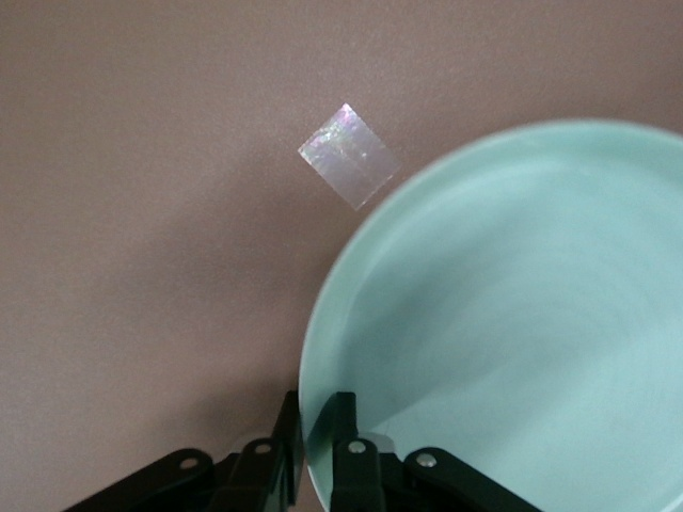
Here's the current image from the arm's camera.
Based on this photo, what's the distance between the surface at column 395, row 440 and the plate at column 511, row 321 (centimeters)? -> 6.4 cm
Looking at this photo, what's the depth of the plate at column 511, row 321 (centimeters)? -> 15.8 cm
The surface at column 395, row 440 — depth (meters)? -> 0.158 m
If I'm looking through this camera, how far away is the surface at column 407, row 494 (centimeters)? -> 10.7 cm
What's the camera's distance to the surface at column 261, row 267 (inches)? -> 5.7 in
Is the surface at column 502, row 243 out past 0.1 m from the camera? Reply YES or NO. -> YES
